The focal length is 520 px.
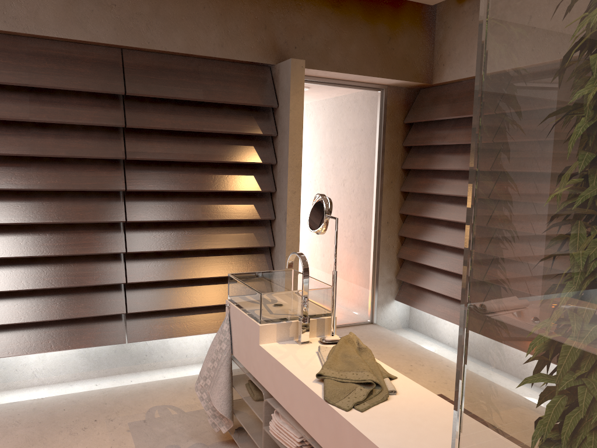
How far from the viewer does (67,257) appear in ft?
10.1

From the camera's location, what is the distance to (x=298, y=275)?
8.14ft

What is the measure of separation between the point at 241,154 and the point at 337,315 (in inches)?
65.0

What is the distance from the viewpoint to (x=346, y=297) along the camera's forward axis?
4.31m

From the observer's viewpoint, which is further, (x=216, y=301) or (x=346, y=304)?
(x=346, y=304)

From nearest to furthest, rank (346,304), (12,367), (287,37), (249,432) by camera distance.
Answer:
(249,432) < (12,367) < (287,37) < (346,304)

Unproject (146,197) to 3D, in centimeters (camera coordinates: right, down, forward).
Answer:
(-95, -17, 323)

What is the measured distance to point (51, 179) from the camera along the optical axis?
294 cm

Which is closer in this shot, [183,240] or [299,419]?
[299,419]

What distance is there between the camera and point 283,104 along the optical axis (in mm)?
3417

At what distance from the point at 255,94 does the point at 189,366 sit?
1.90 metres

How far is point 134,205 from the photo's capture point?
3182mm

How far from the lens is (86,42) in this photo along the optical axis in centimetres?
302

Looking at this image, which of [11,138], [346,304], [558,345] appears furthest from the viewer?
[346,304]

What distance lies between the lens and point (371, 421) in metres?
1.45

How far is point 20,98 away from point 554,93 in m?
2.86

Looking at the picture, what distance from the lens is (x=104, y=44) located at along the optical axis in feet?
10.1

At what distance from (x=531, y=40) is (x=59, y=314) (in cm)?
292

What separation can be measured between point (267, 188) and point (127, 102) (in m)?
1.04

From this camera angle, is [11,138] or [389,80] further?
[389,80]

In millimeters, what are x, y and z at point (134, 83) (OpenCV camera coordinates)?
(-981, -842, 3091)

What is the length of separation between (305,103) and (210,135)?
36.0 inches

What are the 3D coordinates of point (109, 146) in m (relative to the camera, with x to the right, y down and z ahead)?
(-1.12, -0.46, 3.07)
